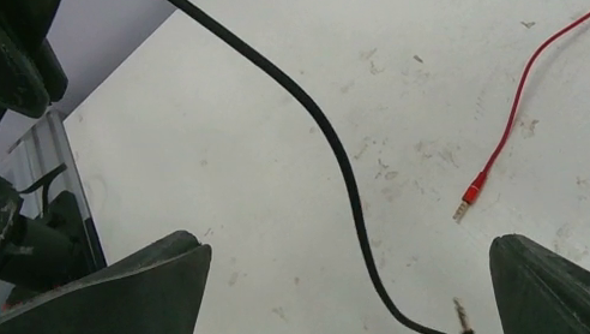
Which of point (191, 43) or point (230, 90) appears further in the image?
point (191, 43)

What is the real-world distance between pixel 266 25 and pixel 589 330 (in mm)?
549

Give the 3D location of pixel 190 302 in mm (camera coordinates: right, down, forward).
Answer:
(-26, 34, 135)

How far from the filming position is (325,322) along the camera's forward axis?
364mm

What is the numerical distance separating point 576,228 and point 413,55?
0.210 meters

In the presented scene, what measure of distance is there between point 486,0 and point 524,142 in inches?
5.94

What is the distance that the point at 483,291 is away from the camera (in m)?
0.310

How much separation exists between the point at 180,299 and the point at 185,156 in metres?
0.436

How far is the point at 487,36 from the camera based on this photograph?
40.9cm

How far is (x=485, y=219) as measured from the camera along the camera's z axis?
1.093ft

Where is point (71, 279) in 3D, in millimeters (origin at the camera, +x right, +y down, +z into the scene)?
(-221, 112, 544)

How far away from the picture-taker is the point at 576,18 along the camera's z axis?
36.9 cm

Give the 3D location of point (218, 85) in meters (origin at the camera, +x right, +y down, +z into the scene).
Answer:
(-0.081, -0.088, 0.585)

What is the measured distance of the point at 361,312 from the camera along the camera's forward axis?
351 millimetres

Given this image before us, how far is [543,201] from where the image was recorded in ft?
1.036

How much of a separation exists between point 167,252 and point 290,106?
15.01 inches

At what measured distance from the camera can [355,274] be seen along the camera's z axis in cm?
36.9

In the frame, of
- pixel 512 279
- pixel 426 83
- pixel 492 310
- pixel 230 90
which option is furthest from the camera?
pixel 230 90

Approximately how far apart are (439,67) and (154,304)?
36.1cm

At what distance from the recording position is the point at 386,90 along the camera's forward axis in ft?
1.450

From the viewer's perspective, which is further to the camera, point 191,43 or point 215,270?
point 191,43

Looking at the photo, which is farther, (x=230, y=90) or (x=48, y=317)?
(x=230, y=90)

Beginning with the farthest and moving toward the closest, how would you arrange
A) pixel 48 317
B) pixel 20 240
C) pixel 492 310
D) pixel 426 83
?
pixel 20 240 > pixel 426 83 > pixel 492 310 > pixel 48 317
